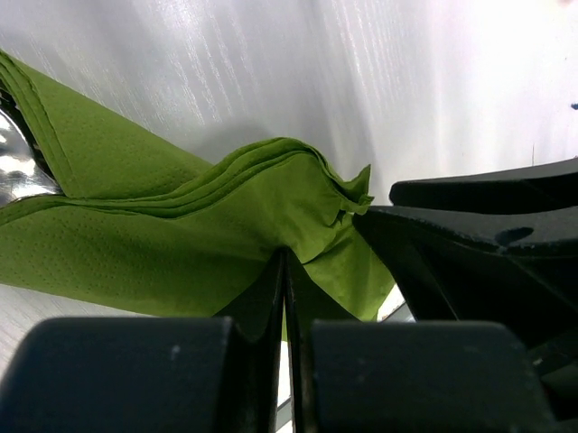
The depth of the napkin at <163, 234> is 11.3cm.
From the napkin at <163, 234> to pixel <396, 244> it is 8.4cm.
The depth at pixel <486, 69> is 19.3cm.
Pixel <358, 22> and pixel <123, 23> are 8.9cm apart.
In this image, the depth of pixel <149, 290> is roughly 11.5cm.
From the lens, pixel <123, 23> is about 10.3cm away.
